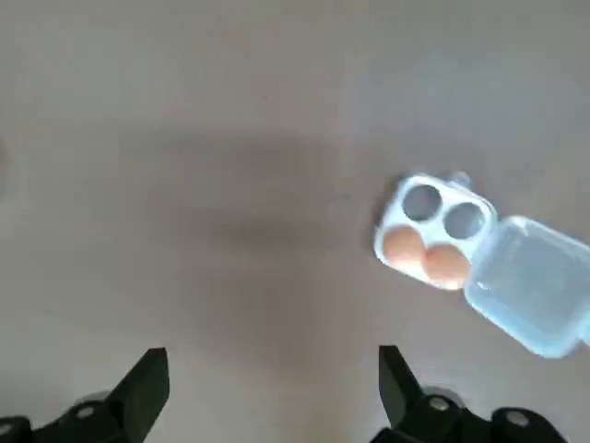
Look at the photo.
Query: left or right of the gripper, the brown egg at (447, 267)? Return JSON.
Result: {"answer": "right"}
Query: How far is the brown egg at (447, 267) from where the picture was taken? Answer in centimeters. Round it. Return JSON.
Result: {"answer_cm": 36}
